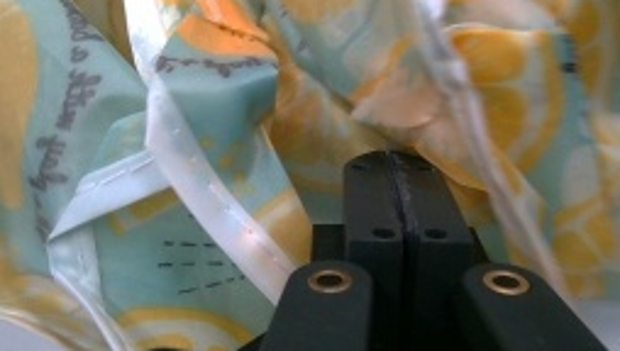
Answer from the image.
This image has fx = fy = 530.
> For the log: distance between the surface at (164, 218) and the surface at (23, 59), in centimetres? Number only.
5.5
> For the log: distance between the surface at (308, 293) and the surface at (462, 301), in centimetres? Number only.
2.0
> For the log: distance between the surface at (338, 118) and the surface at (240, 208), in centimetres? Number only.
3.5
> Is the surface at (23, 59) more than 30 cm from where the picture was taken? Write 1 for yes and 0 for no.
0
> Give me the depth of the surface at (284, 305). In centimetres, please. Number only.
6.6
> What's the z-distance of the surface at (164, 218) from the camera, in centimetres? Number only.
10.8
> Need the closer of the surface at (338, 118) and the surface at (240, 208) to the camera.
surface at (240, 208)
> I want to know how far the surface at (308, 293) is from the camera. In centimetres, please. Number only.
6.8
